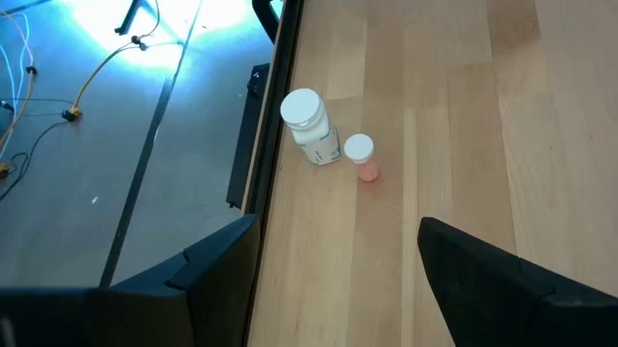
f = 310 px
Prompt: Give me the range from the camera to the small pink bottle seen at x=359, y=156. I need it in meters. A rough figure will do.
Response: around 0.28 meters

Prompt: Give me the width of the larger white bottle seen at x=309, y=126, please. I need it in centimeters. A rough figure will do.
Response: around 4 centimeters

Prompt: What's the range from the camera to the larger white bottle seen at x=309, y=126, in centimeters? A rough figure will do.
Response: around 29 centimeters

